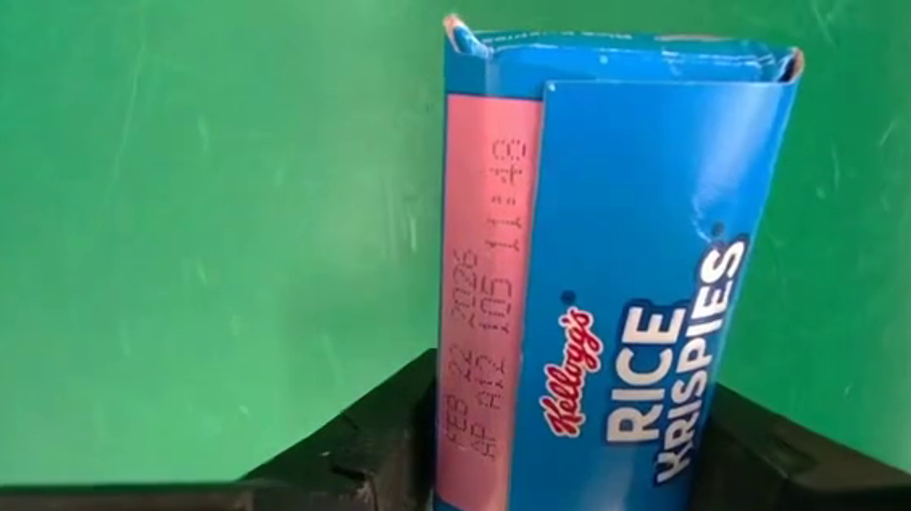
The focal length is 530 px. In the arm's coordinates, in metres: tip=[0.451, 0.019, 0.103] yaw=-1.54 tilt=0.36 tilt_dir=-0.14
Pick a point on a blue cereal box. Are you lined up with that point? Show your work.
Blue cereal box: pixel (611, 290)
Where the gripper would land: (555, 377)
Error right in the picture ≈ 0.000 m
Error up in the picture ≈ 0.018 m
Picture right, in the arm's axes = (cos(yaw), sin(yaw)) = (cos(-1.54), sin(-1.54)) = (0.031, -1.000)
Picture up, in the arm's axes = (-sin(yaw), cos(yaw)) = (1.000, 0.031)
Move = error right × picture right + error up × picture up = 0.000 × (0.031, -1.000) + 0.018 × (1.000, 0.031) = (0.018, 0.001) m
New position = tip + move = (0.451, 0.019) + (0.018, 0.001) = (0.469, 0.020) m
Length of the move = √(0.018² + 0.001²) = 0.018 m
Lined up (within 0.02 m)? 0.018 < 0.02, so yes
